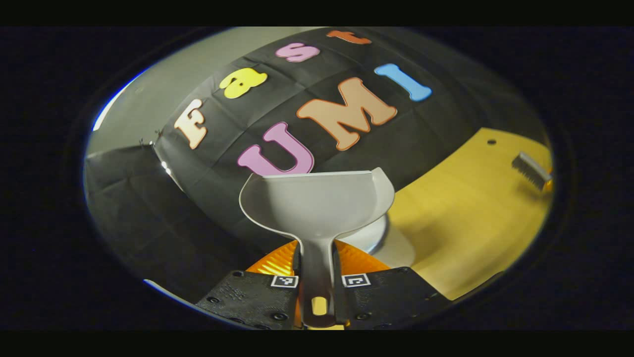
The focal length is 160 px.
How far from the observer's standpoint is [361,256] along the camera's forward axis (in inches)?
3.78

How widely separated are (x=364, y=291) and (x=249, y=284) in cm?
5.6

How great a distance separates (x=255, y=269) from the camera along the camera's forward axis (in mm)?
80

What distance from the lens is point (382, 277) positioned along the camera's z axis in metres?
0.062

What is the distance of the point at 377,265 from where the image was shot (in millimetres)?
84

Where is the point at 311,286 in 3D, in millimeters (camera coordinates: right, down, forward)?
(-4, 82, 83)

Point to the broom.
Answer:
(531, 171)

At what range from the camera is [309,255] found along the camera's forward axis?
0.358 feet

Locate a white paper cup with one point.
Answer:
(372, 239)

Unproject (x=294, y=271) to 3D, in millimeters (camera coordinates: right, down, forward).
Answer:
(-14, 64, 80)

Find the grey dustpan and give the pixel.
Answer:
(317, 203)

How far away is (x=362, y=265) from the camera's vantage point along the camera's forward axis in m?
0.086

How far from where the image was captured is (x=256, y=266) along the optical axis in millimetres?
84

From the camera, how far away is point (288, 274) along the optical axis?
0.257ft

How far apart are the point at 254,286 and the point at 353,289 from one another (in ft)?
0.159
